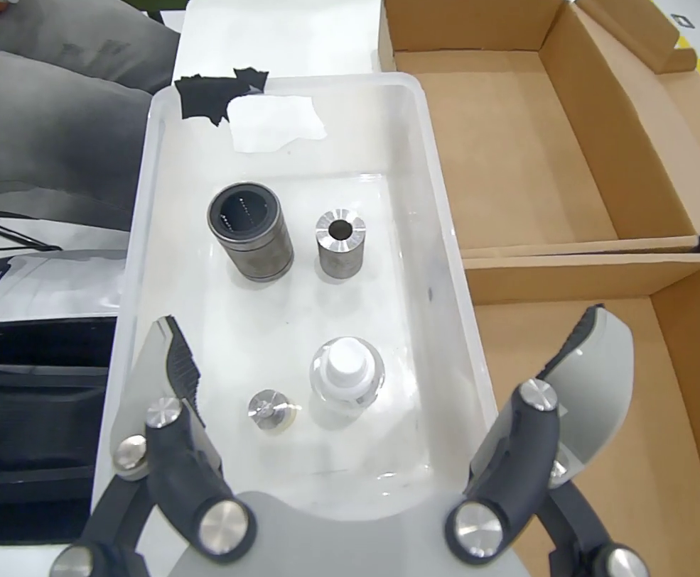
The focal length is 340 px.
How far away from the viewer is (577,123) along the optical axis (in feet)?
1.158

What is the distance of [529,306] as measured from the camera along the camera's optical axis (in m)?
0.286

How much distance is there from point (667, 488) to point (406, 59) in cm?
50.0

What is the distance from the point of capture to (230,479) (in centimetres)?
24.6

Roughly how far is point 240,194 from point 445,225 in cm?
15.1

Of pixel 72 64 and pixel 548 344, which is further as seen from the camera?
pixel 72 64

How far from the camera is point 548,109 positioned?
372 mm

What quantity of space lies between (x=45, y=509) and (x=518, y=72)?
0.909 m

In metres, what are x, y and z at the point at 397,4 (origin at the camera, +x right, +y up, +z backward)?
(0.051, 0.310, -0.357)

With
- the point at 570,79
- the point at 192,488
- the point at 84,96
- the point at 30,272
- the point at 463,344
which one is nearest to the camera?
the point at 192,488

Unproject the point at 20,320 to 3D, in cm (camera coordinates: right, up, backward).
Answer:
(-50.7, -4.9, -51.8)

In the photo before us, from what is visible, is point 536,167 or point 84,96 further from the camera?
point 84,96

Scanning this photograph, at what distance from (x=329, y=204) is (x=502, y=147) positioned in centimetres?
19.7

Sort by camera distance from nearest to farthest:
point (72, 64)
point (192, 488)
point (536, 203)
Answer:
point (192, 488) → point (536, 203) → point (72, 64)

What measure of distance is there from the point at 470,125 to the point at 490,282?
0.211m

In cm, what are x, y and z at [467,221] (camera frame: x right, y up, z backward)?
(11.1, 6.4, -31.8)

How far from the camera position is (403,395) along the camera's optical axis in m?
0.266

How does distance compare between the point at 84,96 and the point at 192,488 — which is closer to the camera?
the point at 192,488

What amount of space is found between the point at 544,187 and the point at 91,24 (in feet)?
2.176

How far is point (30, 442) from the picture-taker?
0.511 m

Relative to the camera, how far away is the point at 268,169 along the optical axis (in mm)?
328

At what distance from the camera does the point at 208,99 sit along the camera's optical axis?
25.9 cm

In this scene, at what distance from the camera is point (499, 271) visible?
232 millimetres
